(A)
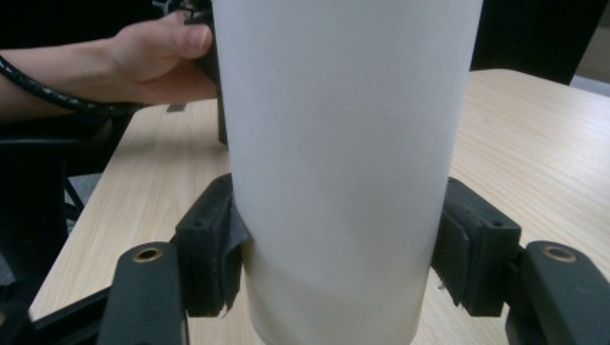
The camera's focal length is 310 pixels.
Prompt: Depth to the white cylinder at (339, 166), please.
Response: About 55 millimetres.

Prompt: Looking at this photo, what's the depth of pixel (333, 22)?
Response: About 45 millimetres.

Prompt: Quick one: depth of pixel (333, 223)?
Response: About 60 millimetres.

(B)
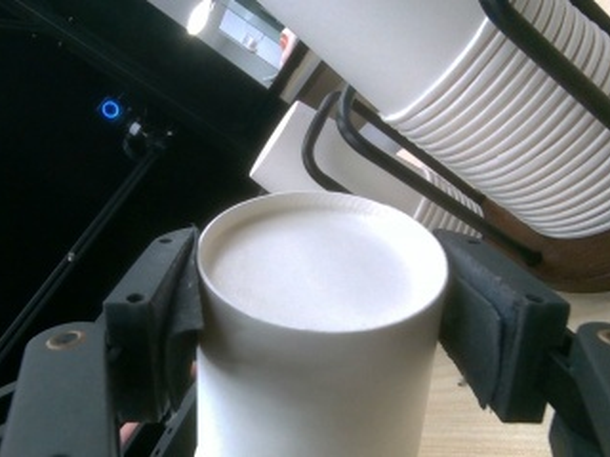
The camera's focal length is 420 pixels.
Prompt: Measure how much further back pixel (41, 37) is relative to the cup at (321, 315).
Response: About 1227 millimetres.

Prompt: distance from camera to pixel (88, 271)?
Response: About 1293 millimetres.

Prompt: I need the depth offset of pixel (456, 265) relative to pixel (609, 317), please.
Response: About -79 millimetres.

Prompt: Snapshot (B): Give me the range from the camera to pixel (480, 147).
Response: About 169 millimetres.

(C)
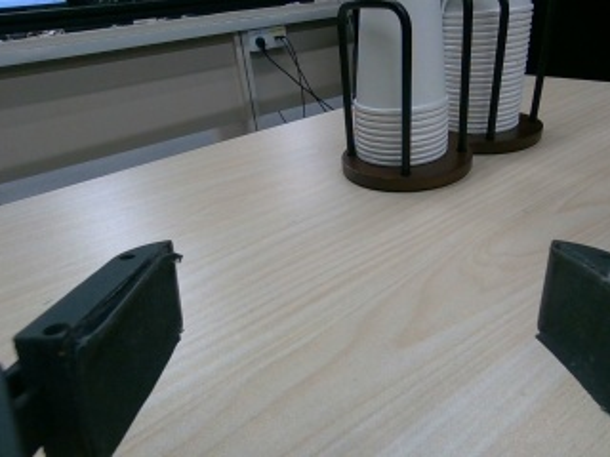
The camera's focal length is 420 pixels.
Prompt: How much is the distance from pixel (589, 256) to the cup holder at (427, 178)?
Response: About 236 millimetres.

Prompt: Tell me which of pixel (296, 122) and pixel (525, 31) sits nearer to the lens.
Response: Pixel (525, 31).

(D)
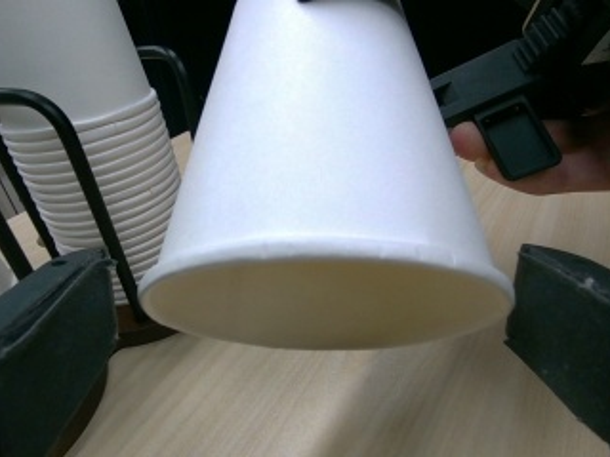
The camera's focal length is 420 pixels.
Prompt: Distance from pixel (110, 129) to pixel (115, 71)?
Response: About 24 millimetres.

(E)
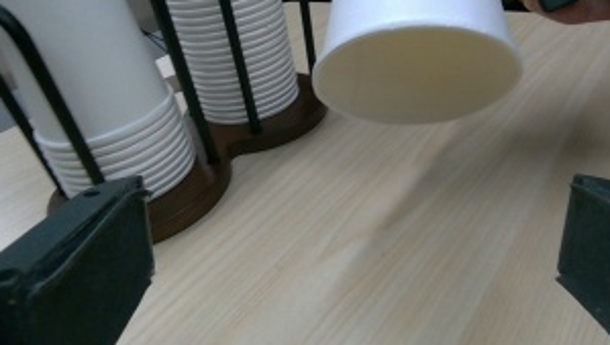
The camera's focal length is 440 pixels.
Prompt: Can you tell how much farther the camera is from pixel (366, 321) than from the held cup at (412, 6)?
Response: About 39 millimetres.

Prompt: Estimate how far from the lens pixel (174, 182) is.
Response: About 250 millimetres.

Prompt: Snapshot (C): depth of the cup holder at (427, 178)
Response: About 298 millimetres.

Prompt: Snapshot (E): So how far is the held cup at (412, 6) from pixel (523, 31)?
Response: About 304 millimetres.

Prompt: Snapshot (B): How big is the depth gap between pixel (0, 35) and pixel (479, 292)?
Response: About 1163 millimetres.

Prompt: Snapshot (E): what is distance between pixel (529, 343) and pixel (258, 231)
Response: About 130 millimetres.

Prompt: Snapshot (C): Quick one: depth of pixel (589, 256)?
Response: About 70 millimetres.

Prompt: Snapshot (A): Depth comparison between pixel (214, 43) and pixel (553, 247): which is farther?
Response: Pixel (214, 43).

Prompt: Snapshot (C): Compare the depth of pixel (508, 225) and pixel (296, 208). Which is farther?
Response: Pixel (296, 208).

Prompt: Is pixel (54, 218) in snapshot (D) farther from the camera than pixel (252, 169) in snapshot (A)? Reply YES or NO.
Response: YES.

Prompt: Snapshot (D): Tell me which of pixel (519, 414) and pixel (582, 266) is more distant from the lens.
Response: Pixel (519, 414).

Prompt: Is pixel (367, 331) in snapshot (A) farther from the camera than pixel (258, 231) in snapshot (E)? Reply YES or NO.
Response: NO.

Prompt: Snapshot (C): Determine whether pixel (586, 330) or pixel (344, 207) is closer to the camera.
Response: Pixel (586, 330).

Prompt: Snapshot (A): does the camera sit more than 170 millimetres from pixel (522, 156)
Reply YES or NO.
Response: YES.

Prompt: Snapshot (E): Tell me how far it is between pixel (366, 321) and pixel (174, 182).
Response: About 133 millimetres.

